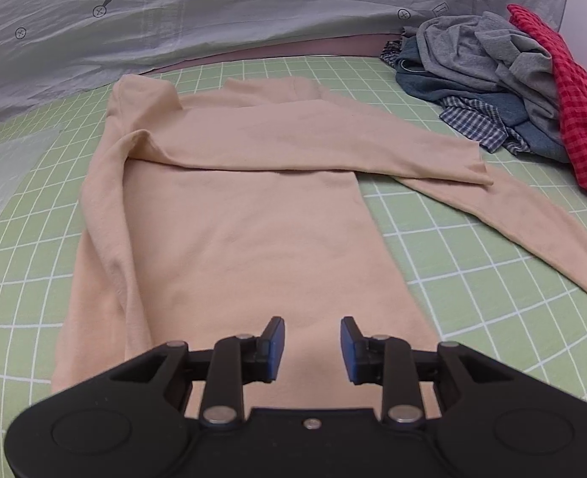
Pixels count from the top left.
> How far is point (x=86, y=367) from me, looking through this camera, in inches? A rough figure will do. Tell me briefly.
From the lens, point (x=86, y=367) is about 6 inches away.
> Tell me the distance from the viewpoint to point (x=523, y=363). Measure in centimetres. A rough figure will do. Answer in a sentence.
From where the picture was taken, point (x=523, y=363) is about 17 centimetres away.
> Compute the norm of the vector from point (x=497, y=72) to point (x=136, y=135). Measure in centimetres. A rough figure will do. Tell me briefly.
The estimated distance from point (x=136, y=135) to point (x=497, y=72) is 47 centimetres.
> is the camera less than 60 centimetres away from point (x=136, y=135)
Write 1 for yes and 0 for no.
1
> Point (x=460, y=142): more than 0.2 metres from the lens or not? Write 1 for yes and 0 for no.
1
